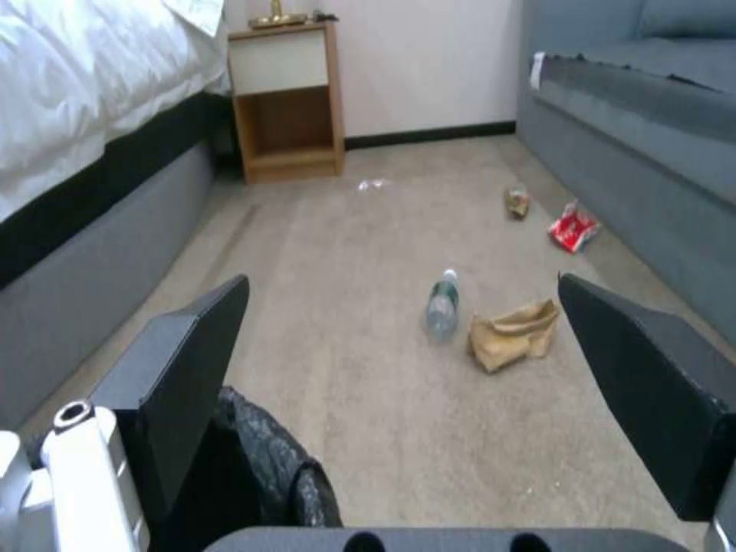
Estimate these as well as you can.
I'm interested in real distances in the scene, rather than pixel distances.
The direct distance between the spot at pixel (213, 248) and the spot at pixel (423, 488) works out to 885mm.
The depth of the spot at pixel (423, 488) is 504mm.
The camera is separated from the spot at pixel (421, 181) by 1428mm.
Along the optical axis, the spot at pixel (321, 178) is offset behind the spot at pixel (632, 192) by 687mm.
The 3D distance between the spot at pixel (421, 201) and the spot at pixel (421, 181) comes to 178mm.
